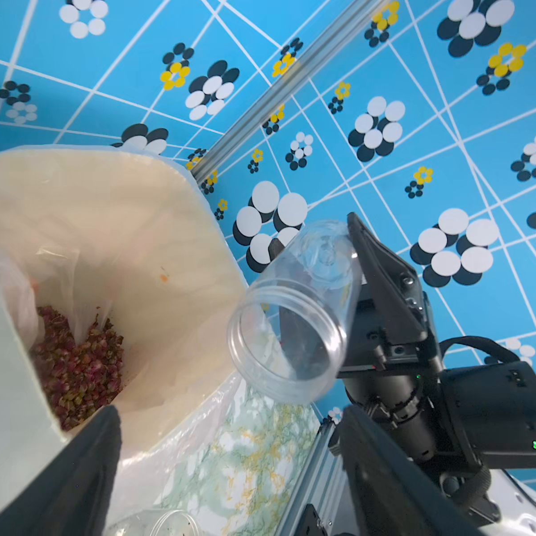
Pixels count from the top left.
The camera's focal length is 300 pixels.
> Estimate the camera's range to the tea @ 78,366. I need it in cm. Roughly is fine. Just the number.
36
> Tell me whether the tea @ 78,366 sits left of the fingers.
yep
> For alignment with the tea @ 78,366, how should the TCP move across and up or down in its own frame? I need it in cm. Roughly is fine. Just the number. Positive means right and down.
(-18, 19)
